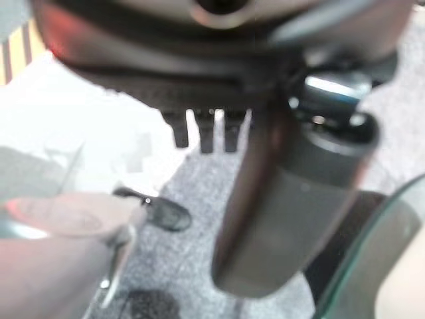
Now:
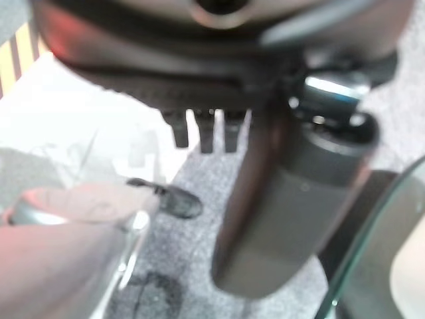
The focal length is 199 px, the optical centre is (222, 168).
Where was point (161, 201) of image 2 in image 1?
[149, 212]
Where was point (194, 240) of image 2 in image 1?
[182, 254]
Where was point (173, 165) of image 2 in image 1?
[163, 176]
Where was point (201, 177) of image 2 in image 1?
[191, 188]
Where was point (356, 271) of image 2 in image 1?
[341, 300]
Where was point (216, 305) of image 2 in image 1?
out of view
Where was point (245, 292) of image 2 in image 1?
on the gripper
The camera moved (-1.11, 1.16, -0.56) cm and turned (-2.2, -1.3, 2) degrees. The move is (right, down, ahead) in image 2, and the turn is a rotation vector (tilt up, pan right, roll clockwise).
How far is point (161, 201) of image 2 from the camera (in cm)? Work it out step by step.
In image 1: (149, 212)
Lens distortion: small
With the camera's turn undone = (149, 212) rotated by (2.2, 1.3, -2) degrees = (156, 206)
Disparity in x = 156 - 161 = -5 px, too small to triangulate
Depth ≈ 44.1 cm
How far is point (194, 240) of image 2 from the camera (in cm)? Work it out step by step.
In image 1: (182, 254)
Lens distortion: small
With the camera's turn undone = (182, 254) rotated by (2.2, 1.3, -2) degrees = (190, 246)
Disparity in y = 246 - 240 = 6 px, too small to triangulate
Depth ≈ 49.0 cm
